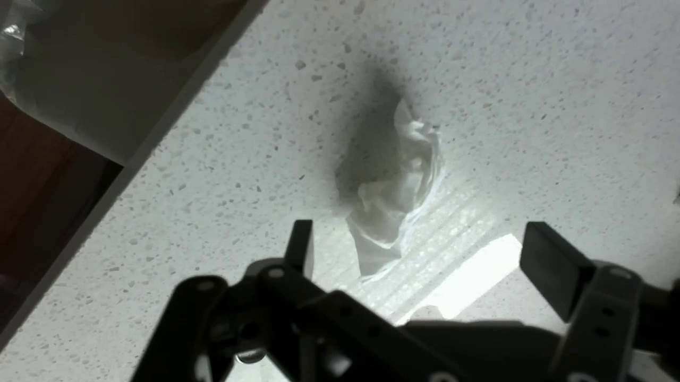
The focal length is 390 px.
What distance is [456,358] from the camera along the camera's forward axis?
8.3 cm

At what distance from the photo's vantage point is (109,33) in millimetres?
426

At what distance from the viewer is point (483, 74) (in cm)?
22.0

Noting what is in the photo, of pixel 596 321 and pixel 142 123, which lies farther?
pixel 142 123

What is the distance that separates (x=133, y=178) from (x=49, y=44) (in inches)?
9.87

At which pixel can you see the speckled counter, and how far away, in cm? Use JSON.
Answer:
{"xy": [238, 159], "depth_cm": 20.9}

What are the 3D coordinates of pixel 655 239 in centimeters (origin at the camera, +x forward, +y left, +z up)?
(39.7, -31.8, -4.8)

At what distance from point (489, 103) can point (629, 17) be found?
3.57 inches

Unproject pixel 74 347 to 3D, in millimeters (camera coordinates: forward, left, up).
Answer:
(257, 177, -102)

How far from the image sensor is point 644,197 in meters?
0.34

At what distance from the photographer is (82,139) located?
15.08 inches

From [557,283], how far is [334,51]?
13.8cm

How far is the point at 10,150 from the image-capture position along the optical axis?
1.03m

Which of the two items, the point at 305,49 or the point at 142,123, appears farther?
the point at 142,123

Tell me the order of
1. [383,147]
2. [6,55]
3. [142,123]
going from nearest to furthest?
[383,147], [6,55], [142,123]

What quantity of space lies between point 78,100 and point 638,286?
0.45 meters

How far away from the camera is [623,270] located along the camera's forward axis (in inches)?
4.54

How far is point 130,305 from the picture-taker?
24.8cm
